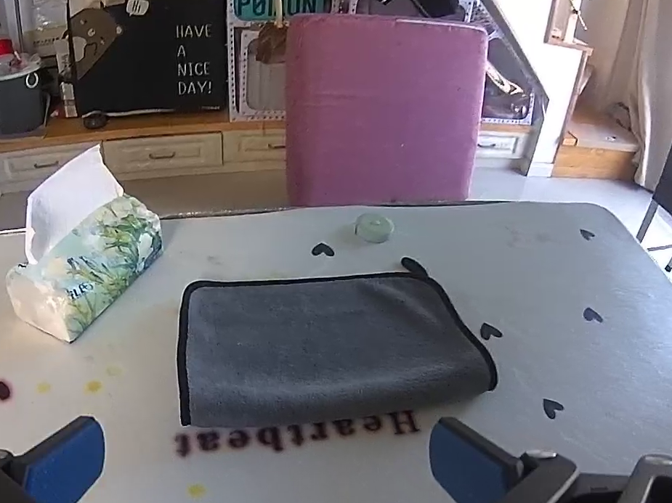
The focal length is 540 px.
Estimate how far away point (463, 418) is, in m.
0.48
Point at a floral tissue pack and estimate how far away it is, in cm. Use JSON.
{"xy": [104, 235], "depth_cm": 56.0}
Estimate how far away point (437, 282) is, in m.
0.63
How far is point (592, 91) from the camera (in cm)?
255.7
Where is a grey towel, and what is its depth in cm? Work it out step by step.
Location: (338, 346)
Opposite edges: (178, 356), (481, 342)
Size in pixels = sqrt((481 - 178)^2 + (356 - 342)^2) = 303 px
Actual size: about 30.0 cm
Depth = focal length * actual size / size in pixels = 540 * 30.0 / 303 = 53.5 cm
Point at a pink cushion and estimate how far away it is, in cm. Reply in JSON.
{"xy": [383, 97], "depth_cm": 179.9}
